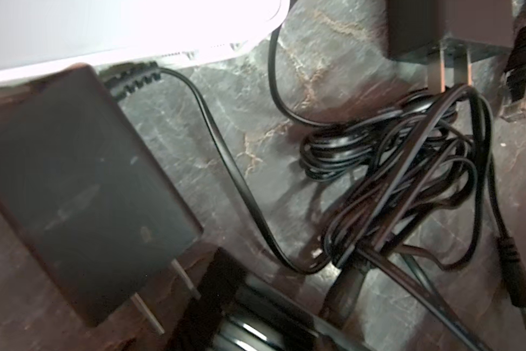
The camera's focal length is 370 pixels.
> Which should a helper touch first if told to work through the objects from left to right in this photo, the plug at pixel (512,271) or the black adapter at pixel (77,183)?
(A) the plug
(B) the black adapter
(B)
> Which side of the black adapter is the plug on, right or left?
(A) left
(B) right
(B)
